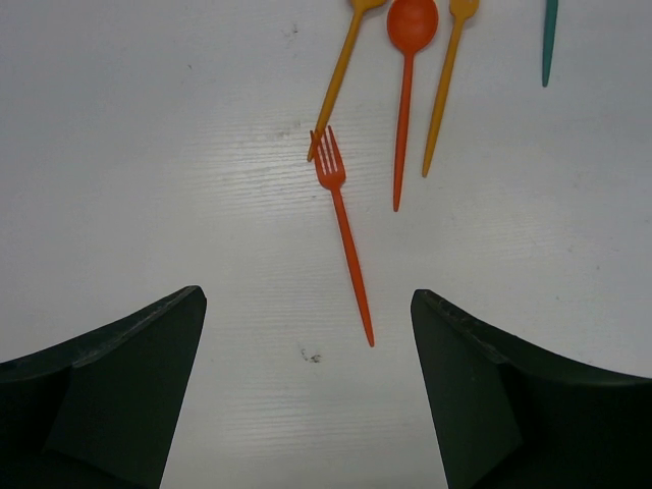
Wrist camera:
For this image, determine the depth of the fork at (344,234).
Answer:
12.4in.
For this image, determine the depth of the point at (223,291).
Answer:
12.7in.
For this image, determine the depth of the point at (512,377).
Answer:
2.9in.
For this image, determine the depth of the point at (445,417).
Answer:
4.4in.
